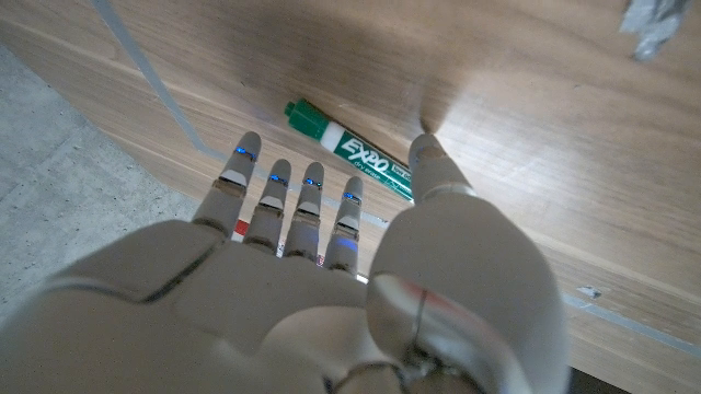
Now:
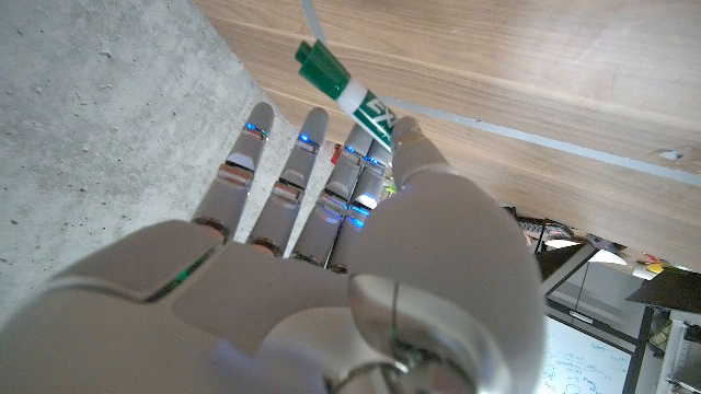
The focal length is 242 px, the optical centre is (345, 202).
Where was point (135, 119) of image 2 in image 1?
out of view
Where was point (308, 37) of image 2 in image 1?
[133, 70]
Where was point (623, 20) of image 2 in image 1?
[573, 138]
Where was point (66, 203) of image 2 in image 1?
out of view
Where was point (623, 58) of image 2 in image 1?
[563, 187]
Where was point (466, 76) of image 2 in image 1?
hidden
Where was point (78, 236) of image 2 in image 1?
out of view
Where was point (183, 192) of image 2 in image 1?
out of view
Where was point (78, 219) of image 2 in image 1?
out of view
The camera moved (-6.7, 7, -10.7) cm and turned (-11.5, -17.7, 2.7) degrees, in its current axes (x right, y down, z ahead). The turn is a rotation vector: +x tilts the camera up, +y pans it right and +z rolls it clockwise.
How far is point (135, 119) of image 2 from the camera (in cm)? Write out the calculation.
In image 1: out of view, so can't triangulate
Depth by eye ≈ 36.7 cm
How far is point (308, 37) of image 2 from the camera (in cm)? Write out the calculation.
In image 1: (133, 70)
Lens distortion: small, but non-square pixels can throw off triangulation
Depth by eye ≈ 33.6 cm
